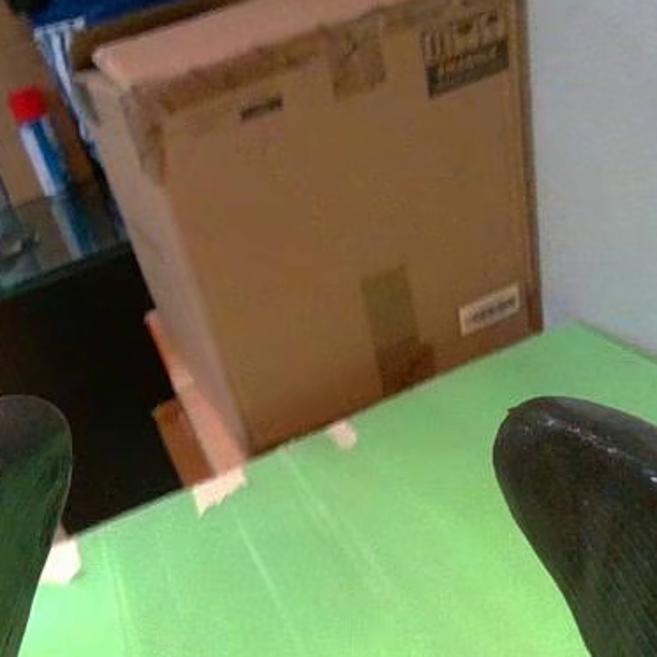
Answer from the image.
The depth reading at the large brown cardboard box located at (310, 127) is 545 millimeters.
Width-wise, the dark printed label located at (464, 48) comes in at 49 millimeters.
